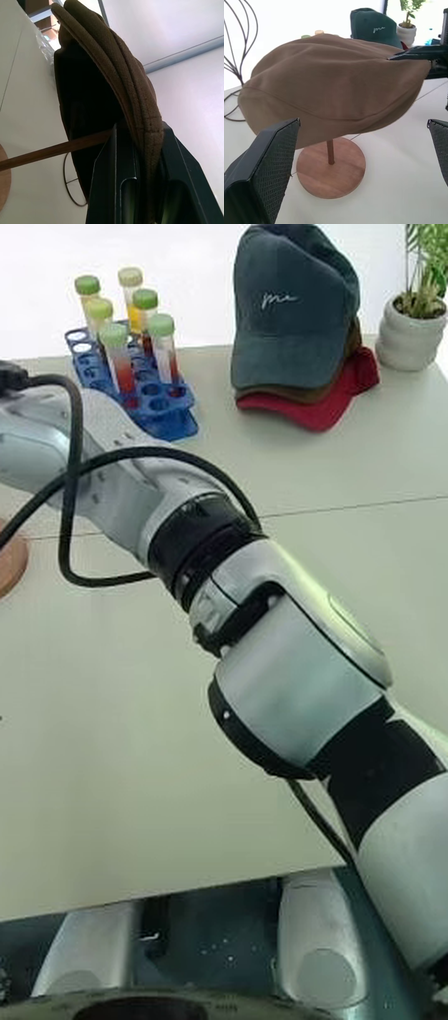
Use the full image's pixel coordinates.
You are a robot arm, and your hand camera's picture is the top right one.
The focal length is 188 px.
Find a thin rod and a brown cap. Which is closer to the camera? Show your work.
Thin rod: pixel (330, 151), depth ~ 36.2 cm
Brown cap: pixel (333, 85), depth ~ 18.9 cm
Compare the depths: 18.9 < 36.2
Closer to the camera: brown cap
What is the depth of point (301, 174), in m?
0.36
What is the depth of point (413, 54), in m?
0.20
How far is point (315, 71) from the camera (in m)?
0.19
